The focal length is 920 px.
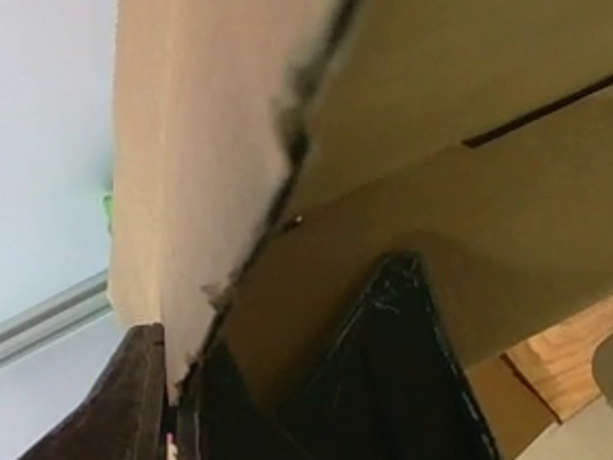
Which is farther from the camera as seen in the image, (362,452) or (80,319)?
(80,319)

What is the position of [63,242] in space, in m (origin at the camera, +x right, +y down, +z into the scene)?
(-0.227, 0.012, 0.831)

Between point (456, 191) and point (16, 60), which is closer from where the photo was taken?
point (456, 191)

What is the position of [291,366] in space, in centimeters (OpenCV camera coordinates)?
(-0.5, 3.8, 25.6)

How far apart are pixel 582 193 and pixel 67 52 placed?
45.7cm

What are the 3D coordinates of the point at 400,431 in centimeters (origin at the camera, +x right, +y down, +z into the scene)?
(2.4, 5.2, 24.3)

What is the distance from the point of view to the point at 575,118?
0.926 feet

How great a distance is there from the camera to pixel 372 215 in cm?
26.5

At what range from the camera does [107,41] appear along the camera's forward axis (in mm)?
660

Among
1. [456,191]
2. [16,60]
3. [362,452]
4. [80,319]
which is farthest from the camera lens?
[80,319]

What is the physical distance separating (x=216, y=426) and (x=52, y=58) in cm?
58.6

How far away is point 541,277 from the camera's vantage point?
0.916 ft

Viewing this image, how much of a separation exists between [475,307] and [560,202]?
0.132 ft

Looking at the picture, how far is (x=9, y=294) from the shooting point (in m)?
0.84

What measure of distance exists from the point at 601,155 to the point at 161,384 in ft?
0.67

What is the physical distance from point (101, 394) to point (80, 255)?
2.559 ft

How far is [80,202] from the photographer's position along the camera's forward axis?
2.614 feet

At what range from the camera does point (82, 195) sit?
789mm

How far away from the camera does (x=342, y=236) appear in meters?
0.26

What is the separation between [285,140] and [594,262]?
0.20 meters

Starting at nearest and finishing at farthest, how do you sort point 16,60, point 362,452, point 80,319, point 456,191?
point 362,452, point 456,191, point 16,60, point 80,319

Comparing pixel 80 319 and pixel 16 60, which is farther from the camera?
pixel 80 319

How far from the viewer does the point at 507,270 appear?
0.28 meters
